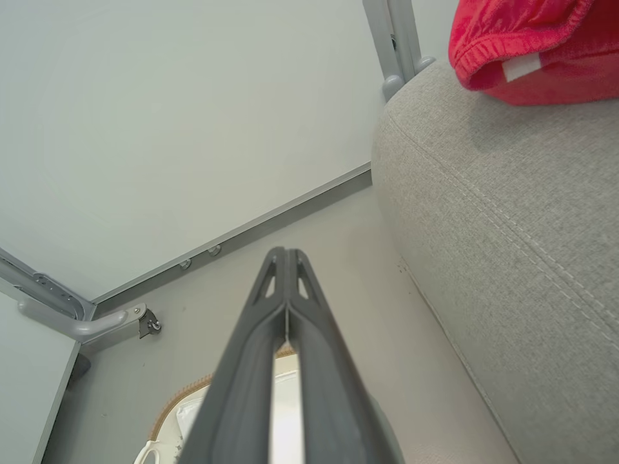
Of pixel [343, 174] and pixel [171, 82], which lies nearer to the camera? pixel [171, 82]
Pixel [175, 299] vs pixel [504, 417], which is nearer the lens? pixel [504, 417]
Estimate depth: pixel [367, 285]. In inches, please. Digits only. 24.5
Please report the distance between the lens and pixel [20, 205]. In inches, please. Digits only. 24.7
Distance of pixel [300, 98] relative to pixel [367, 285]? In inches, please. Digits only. 15.3
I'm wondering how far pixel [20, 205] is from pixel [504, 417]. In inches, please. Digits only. 35.6
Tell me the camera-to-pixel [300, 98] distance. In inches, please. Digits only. 24.5
